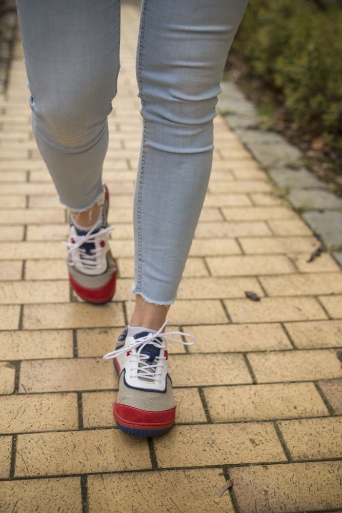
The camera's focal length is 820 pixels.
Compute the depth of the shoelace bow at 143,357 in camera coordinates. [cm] 130 centimeters
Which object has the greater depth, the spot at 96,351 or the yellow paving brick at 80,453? the spot at 96,351
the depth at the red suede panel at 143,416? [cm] 125 centimeters
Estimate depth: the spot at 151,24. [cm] 113 centimeters
